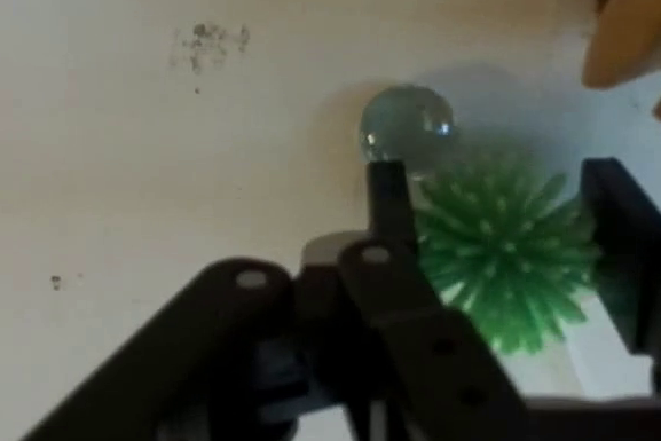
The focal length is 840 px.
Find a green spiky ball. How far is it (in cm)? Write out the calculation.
Location: (508, 251)
Edges: (458, 162), (561, 338)
Apparent size = √((561 - 458)² + (338 - 162)²) = 204 px
Physical size ≈ 3.9 cm
Depth = focal length · physical size / apparent size = 840 · 3.9 / 204 = 16.1 cm
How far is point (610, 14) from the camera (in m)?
0.129
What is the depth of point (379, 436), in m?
0.105
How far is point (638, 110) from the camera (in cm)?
17.2
